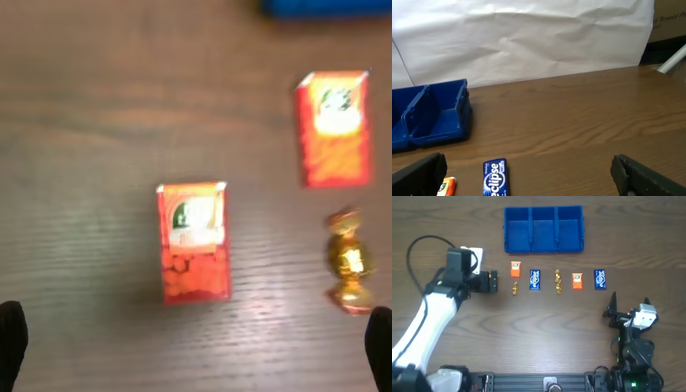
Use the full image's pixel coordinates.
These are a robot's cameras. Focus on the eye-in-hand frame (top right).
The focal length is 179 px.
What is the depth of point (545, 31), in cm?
55.1
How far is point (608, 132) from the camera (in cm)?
36.4
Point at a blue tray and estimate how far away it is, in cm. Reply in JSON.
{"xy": [439, 122], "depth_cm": 43.9}
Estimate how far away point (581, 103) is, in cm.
47.1
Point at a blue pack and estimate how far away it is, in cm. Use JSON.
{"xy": [495, 177], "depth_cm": 26.8}
